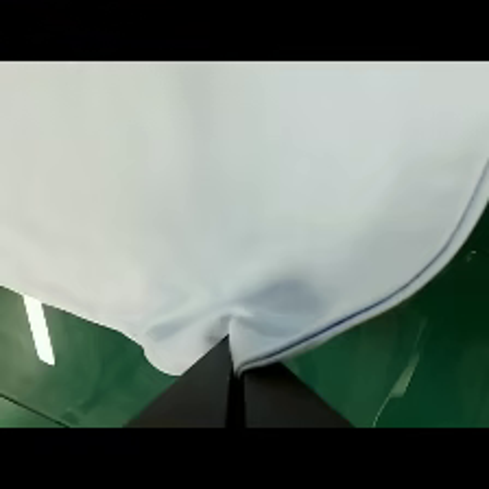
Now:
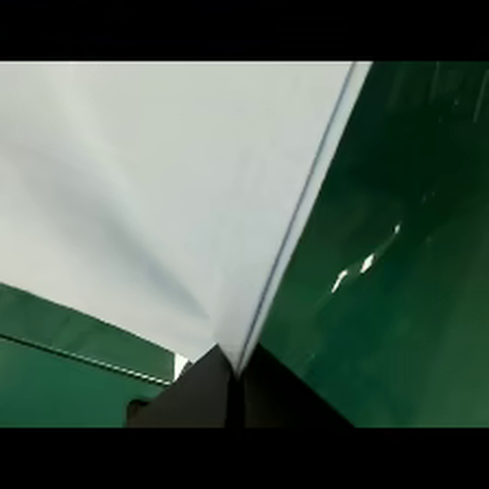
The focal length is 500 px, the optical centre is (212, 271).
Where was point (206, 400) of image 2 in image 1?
on the gripper
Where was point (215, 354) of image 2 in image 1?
on the gripper
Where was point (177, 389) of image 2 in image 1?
on the gripper
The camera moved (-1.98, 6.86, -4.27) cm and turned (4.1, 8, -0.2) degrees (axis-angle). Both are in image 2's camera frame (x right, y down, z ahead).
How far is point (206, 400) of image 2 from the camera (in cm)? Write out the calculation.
Match in image 1: it moves with the camera, so can't triangulate
Estimated depth ≈ 11.5 cm
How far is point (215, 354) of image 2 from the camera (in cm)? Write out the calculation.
Match in image 1: it moves with the camera, so can't triangulate
Estimated depth ≈ 14.5 cm
